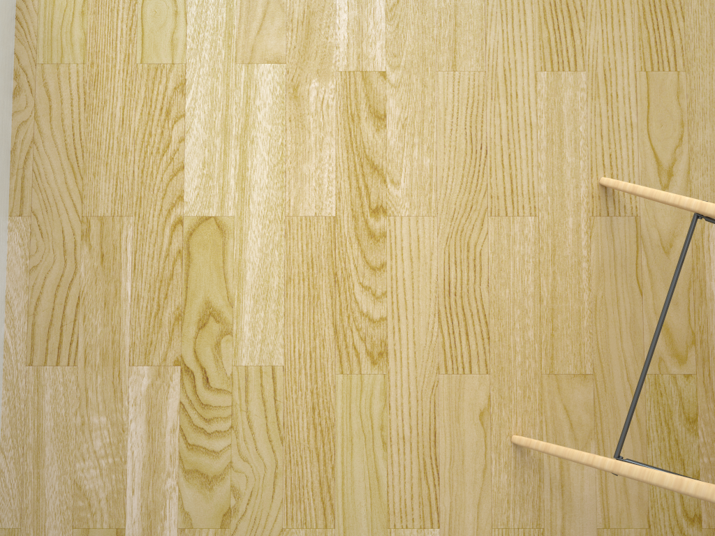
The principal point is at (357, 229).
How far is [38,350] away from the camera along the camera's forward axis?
3.00ft

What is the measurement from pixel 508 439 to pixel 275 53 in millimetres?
673

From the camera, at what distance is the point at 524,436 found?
91 cm

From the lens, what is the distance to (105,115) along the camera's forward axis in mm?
936

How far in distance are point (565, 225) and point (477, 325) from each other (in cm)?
20

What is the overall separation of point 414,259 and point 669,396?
0.43 m

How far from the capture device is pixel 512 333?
3.00 ft

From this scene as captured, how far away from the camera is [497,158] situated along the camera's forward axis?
0.93m

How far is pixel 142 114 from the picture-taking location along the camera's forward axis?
36.9 inches

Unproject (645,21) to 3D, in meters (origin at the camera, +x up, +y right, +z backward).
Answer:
(0.32, 0.44, -0.95)

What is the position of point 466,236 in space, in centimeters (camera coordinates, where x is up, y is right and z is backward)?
(-1, 16, -92)

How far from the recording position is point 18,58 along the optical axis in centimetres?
94

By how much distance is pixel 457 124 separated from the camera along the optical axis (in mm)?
935

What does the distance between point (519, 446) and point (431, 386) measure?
0.50 ft

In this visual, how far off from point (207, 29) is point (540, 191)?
0.56 metres

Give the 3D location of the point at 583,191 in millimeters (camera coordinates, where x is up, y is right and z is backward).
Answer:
(56, 339, -928)

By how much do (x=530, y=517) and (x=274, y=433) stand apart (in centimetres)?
39

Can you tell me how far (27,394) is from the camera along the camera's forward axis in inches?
35.8
